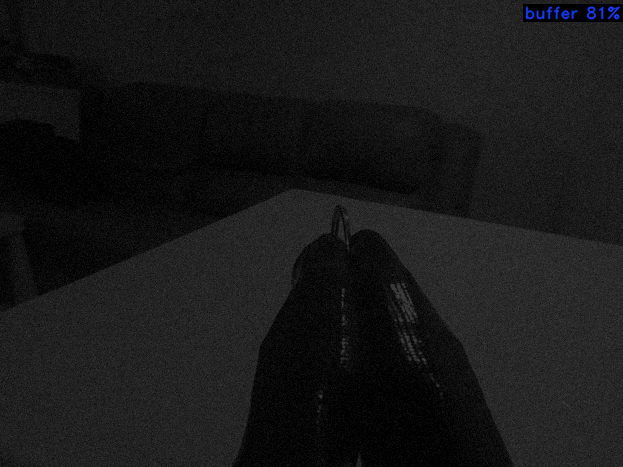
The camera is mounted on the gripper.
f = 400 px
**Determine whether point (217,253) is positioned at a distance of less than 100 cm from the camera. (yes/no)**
yes

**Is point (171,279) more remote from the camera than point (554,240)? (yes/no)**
no

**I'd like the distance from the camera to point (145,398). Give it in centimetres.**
Its depth is about 27.0 cm.

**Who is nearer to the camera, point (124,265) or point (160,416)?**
It looks like point (160,416) is nearer.

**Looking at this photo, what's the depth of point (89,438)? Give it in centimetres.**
Roughly 23.5 cm from the viewpoint.

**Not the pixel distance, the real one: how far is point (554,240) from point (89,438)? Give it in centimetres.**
That's roughly 91.7 cm.

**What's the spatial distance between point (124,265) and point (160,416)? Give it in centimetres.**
Close to 24.7 cm.

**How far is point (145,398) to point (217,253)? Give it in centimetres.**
~26.5 cm

